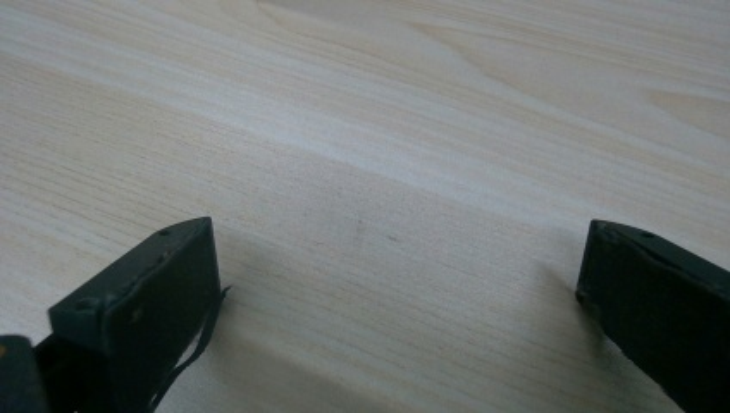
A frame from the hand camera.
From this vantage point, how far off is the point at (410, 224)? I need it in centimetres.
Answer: 10.6 centimetres
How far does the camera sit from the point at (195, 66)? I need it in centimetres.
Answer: 13.3 centimetres
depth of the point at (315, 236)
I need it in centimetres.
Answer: 10.5 centimetres
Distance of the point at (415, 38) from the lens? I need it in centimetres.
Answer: 14.1 centimetres
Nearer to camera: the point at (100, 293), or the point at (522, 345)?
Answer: the point at (100, 293)
